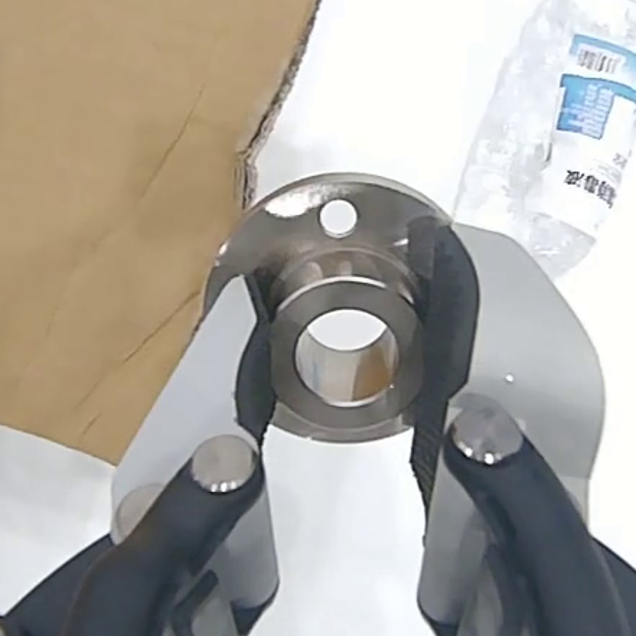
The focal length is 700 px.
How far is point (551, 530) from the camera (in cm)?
7.2
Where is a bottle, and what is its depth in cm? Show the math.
Position in the image: (542, 172)
Edges: (491, 97), (631, 152)
Apparent span = √((631 − 491)² + (152 − 97)²) = 150 px
Actual span ≈ 7.9 cm
Depth = focal length × actual span / apparent span = 700 × 7.9 / 150 = 36.9 cm
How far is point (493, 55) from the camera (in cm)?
39.7
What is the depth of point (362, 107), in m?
0.39
